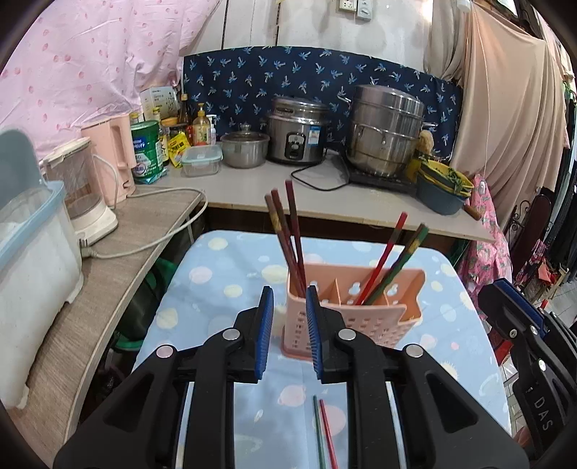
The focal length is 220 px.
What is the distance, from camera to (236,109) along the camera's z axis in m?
0.98

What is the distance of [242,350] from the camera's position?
0.07 metres

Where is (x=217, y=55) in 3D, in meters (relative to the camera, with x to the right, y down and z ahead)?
(-0.350, -0.862, 0.773)

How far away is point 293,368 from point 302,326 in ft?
0.31

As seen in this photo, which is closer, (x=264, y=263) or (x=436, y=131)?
(x=264, y=263)

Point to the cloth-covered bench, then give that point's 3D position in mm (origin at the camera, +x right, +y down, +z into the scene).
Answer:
[223,284], at (-126, 97, 404)

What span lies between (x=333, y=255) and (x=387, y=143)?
0.44 meters

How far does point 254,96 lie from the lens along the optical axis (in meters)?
0.92

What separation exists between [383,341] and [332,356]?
0.836ft

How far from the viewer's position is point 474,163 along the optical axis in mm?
819

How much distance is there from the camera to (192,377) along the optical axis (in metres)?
0.06

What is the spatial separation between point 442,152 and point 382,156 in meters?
0.50

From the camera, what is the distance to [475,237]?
0.59 m

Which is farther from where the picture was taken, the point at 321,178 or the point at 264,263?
the point at 321,178

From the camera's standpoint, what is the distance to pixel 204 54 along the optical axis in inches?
30.12

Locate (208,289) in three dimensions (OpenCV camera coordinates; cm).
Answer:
(-15.2, 10.5, 39.0)

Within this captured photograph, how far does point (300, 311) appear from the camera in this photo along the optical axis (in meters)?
0.23

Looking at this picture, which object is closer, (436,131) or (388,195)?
(388,195)
